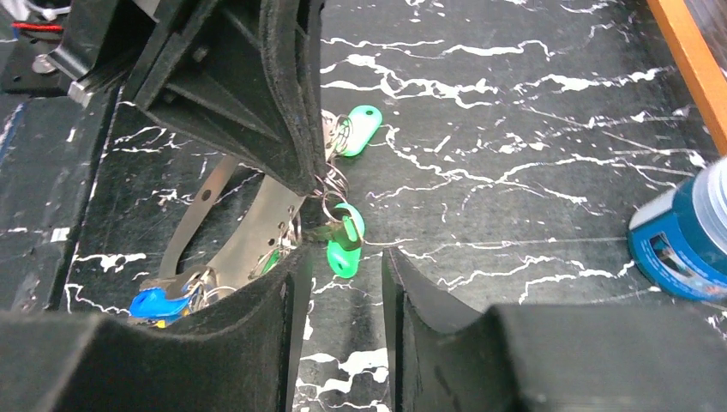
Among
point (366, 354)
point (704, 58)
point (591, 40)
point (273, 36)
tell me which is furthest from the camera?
point (591, 40)

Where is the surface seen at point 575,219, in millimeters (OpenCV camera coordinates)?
(135, 6, 236)

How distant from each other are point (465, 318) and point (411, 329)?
0.011 metres

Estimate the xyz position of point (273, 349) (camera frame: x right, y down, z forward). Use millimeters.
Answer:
(-22, 33, 88)

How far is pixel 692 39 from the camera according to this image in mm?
266

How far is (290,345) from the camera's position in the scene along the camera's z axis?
0.108m

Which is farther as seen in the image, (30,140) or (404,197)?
(30,140)

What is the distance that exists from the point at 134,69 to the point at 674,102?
344 millimetres

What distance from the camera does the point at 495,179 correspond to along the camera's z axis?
0.812 feet

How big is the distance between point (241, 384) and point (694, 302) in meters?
0.260

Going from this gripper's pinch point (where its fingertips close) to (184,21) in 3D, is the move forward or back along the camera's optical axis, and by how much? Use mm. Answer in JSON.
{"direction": "back", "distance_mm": 41}

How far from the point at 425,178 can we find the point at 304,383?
0.471ft

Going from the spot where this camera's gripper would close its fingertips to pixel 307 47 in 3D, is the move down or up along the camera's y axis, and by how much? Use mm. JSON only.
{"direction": "up", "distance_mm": 76}

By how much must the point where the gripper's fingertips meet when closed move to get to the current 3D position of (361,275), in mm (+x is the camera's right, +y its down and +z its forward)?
(6, 22, 72)

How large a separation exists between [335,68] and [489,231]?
0.553ft

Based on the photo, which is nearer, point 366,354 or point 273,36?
point 273,36

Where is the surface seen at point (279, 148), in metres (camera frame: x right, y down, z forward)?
(-0.037, -0.026, 0.162)

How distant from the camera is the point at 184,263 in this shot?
0.740 feet

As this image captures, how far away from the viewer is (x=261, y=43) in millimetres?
110

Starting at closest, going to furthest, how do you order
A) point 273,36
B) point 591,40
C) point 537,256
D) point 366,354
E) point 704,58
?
point 273,36 < point 366,354 < point 537,256 < point 704,58 < point 591,40

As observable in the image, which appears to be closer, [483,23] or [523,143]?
[523,143]

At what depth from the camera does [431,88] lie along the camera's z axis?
0.280 metres

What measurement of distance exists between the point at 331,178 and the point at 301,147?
9.2 centimetres

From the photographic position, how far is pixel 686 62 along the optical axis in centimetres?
26.0

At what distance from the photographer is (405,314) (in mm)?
88

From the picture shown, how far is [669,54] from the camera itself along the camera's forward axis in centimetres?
29.3

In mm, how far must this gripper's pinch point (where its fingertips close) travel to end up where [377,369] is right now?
87
